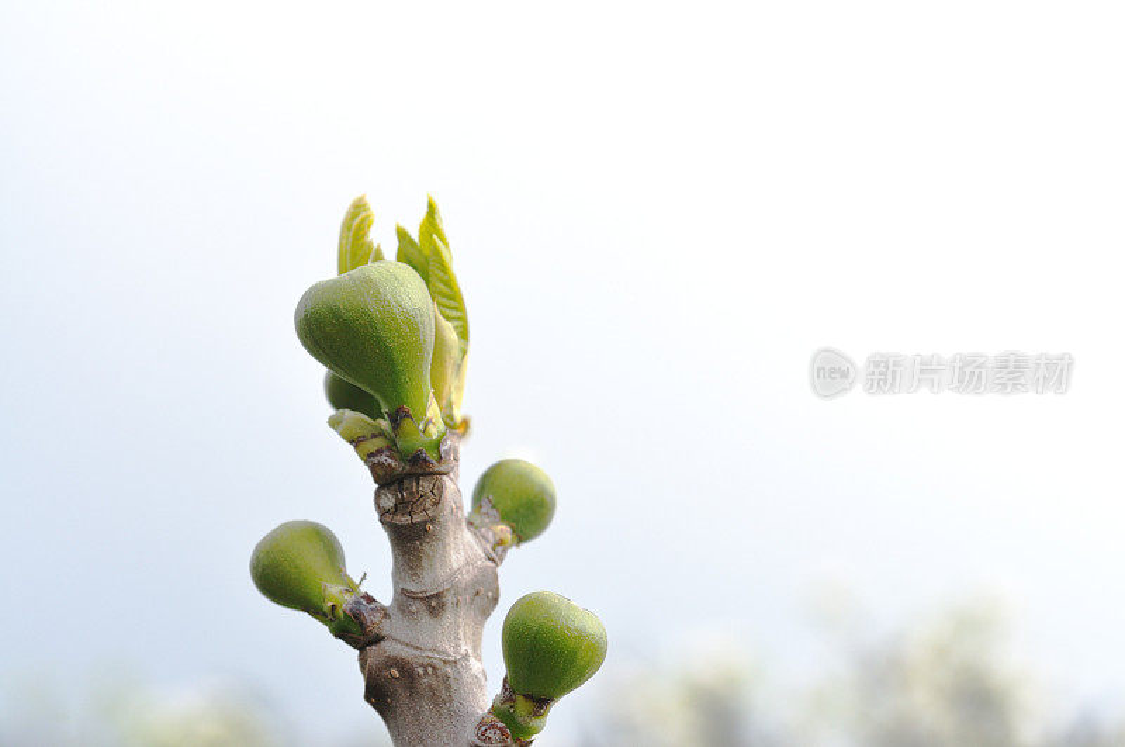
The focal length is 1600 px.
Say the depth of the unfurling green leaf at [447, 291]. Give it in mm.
The unfurling green leaf at [447, 291] sits about 264 mm away.
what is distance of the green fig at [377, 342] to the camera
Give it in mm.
The depth is 231 mm.
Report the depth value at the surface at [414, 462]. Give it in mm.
Estimated at 244 mm.
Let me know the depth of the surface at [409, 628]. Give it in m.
The depth is 0.245 m.
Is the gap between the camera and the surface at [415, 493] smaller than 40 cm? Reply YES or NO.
YES.
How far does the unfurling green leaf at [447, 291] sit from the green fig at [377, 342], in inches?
They're about 1.4 in apart.
